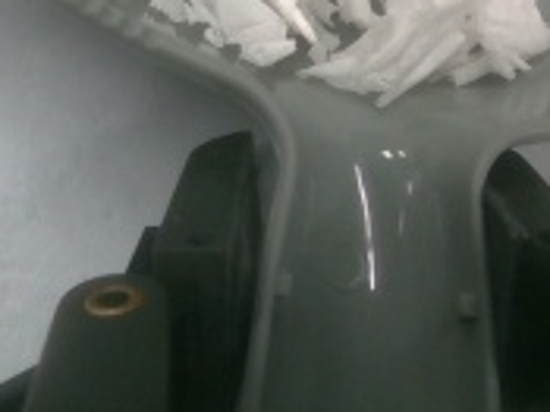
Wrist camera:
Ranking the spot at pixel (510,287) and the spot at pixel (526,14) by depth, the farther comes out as the spot at pixel (526,14).
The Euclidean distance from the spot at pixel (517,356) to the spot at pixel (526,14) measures 2.0 inches.
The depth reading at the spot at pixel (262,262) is 3.3 inches.
